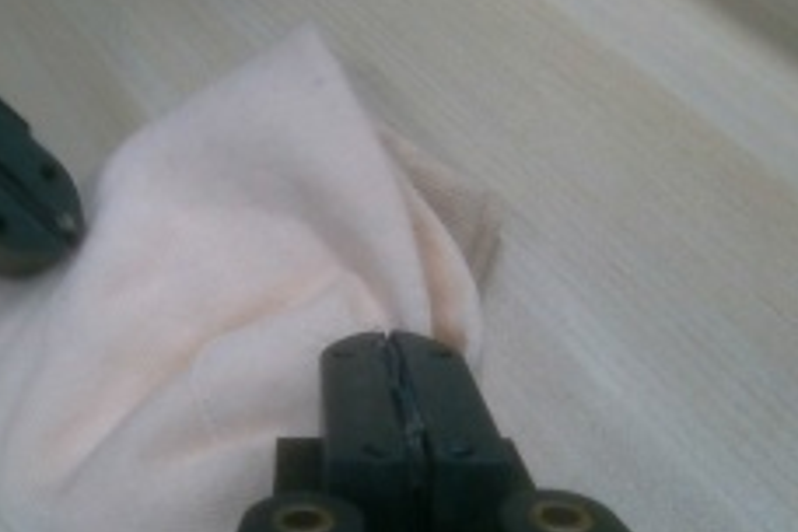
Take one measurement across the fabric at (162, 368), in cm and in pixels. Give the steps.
Real size ~ 9.6 cm
Edges: (0, 510), (414, 149)
Size in pixels = sqrt((414 - 0)**2 + (510 - 149)**2) = 549 px
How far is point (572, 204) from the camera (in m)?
0.140
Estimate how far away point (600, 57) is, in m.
0.151
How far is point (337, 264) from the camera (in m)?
0.113
